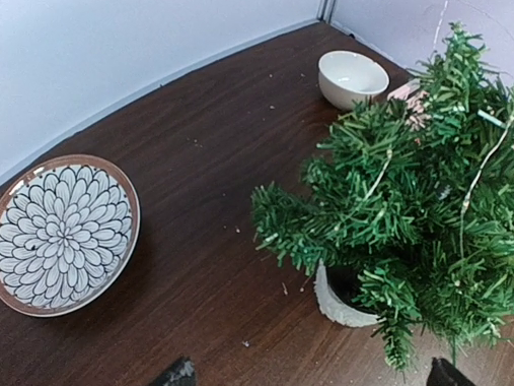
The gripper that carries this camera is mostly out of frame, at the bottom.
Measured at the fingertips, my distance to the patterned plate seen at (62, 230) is 38 cm.
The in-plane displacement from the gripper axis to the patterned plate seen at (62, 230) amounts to 30 cm to the left and 8 cm down.
